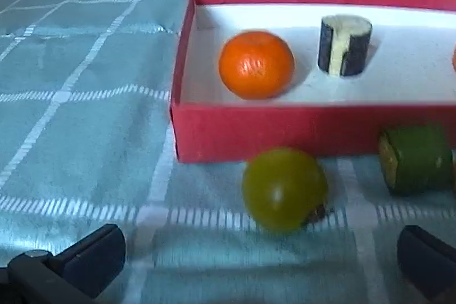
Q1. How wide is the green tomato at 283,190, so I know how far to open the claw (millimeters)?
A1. Something like 33 millimeters.

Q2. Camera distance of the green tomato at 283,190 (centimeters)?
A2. The camera is 15.4 centimeters from the green tomato at 283,190.

